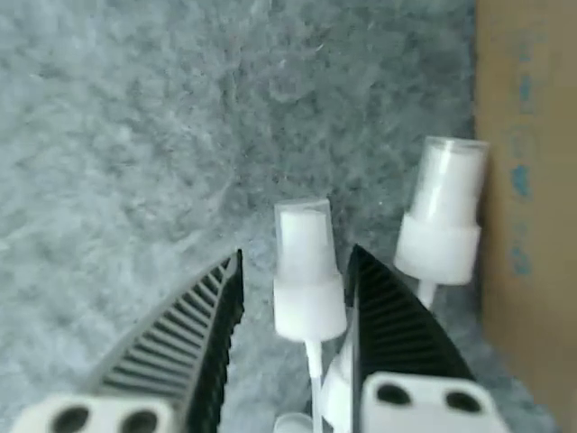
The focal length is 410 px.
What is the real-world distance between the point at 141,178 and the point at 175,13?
6.1 centimetres

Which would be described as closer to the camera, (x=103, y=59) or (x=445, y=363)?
(x=445, y=363)

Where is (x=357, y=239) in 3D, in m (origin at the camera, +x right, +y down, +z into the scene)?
(0.028, 0.008, 0.164)

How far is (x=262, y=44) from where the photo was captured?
147mm

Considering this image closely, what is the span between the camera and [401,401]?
75 millimetres

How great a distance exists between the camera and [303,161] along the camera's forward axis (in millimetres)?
158

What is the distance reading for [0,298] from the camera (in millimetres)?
174

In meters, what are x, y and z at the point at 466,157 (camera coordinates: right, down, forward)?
(0.058, -0.020, 0.132)

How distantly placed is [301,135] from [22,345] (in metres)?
0.153

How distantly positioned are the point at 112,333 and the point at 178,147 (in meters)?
0.086

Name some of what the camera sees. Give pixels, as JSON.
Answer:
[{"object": "cardboard box", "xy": [527, 179]}]

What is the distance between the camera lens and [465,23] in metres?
0.143

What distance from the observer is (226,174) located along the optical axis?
16.0cm

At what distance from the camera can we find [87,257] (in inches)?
6.66

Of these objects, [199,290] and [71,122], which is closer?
[199,290]

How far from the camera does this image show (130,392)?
3.16 inches

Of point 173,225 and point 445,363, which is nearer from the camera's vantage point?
point 445,363

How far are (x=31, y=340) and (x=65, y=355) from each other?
16 mm
